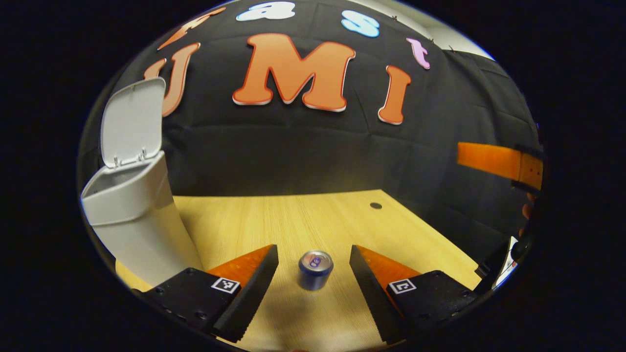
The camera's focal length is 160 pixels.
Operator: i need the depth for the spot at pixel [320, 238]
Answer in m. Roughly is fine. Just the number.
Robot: 0.45
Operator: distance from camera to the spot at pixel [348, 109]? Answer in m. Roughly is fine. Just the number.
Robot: 0.49
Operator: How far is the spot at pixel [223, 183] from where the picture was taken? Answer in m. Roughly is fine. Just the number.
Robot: 0.55
